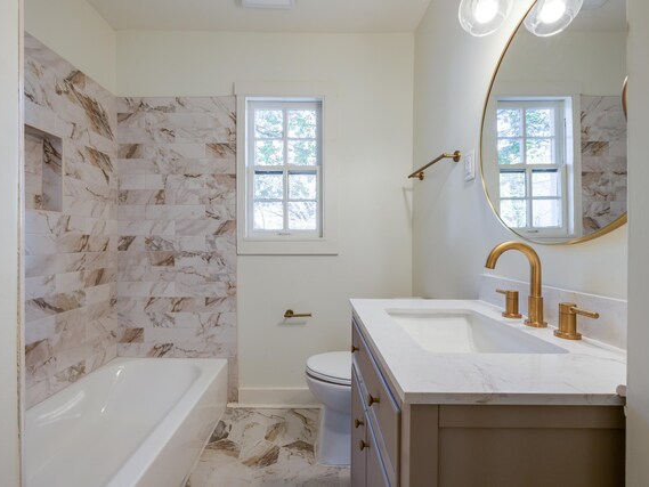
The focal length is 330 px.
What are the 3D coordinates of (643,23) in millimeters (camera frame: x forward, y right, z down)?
(456, 432, -298)

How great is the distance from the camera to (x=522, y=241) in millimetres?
1081

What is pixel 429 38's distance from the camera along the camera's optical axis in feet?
6.27

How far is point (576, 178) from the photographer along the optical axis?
34.8 inches

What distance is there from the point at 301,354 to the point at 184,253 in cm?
102

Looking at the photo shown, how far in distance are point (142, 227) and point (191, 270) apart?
43cm

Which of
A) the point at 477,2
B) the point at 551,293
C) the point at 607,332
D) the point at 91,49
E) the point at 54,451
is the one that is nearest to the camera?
the point at 607,332

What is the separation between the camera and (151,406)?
74.0 inches

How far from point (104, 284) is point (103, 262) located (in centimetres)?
14

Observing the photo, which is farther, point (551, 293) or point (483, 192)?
point (483, 192)

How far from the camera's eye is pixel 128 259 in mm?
2140

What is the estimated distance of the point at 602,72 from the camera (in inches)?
32.0

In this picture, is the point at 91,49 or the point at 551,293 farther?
the point at 91,49

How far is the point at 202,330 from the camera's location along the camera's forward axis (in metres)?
2.16

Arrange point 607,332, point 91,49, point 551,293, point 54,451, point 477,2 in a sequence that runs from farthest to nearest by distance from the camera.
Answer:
1. point 91,49
2. point 54,451
3. point 477,2
4. point 551,293
5. point 607,332

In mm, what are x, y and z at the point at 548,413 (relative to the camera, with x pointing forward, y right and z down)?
(506, 337, 257)

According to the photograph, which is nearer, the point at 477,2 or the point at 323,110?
the point at 477,2

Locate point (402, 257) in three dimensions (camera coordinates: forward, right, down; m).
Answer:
(2.21, 0.51, 0.09)

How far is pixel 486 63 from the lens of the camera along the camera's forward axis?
1.30m

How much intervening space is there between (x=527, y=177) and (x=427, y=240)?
92cm

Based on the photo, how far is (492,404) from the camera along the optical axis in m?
0.50

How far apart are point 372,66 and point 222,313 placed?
1898 millimetres

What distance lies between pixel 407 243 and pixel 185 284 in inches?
58.8
